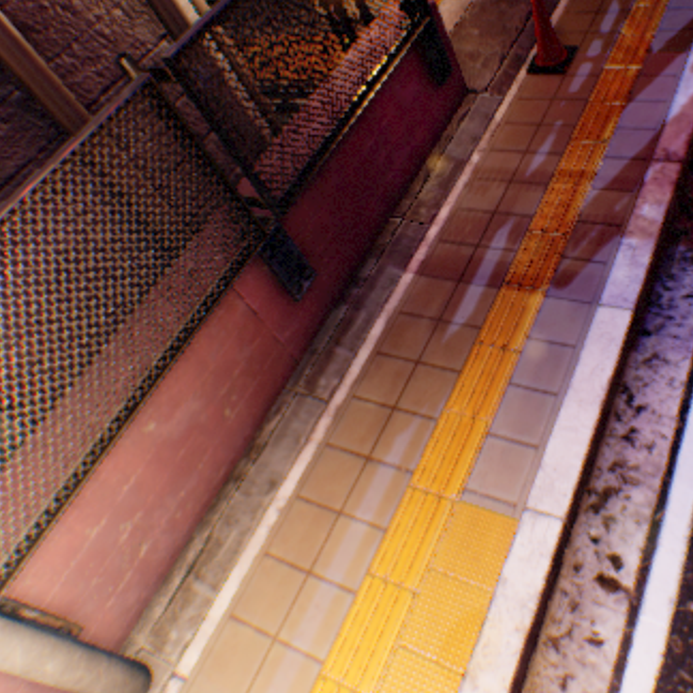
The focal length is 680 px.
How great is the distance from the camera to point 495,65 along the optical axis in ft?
19.9

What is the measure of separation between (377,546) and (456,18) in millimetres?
5175

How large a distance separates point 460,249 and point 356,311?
897mm

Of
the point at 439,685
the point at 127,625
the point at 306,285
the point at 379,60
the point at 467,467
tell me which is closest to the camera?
the point at 439,685

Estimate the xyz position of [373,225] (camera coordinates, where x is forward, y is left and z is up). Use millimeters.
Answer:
(5322, -229, 959)

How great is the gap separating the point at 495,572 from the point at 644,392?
1.37 metres

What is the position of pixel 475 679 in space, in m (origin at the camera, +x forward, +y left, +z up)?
(3.44, -0.64, -1.54)

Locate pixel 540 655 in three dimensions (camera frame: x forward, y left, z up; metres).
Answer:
(3.53, -0.98, -1.50)

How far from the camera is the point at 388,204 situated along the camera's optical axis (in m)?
5.42

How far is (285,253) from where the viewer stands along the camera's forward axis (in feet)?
14.9

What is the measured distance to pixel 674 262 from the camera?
435cm

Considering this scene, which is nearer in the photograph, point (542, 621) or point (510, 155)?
point (542, 621)

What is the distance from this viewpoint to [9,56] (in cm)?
427

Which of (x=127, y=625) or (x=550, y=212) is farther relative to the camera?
(x=550, y=212)

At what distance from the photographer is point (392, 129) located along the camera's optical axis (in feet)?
17.2

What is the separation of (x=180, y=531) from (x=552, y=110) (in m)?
4.20

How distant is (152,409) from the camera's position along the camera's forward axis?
414 cm

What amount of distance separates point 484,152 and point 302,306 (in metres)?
2.07

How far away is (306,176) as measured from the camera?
14.4ft

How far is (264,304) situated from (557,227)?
6.90 ft

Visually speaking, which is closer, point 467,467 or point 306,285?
point 467,467

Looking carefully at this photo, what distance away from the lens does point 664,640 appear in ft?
10.8

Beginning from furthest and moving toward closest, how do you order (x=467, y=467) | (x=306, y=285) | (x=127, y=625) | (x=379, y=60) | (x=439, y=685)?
1. (x=379, y=60)
2. (x=306, y=285)
3. (x=127, y=625)
4. (x=467, y=467)
5. (x=439, y=685)
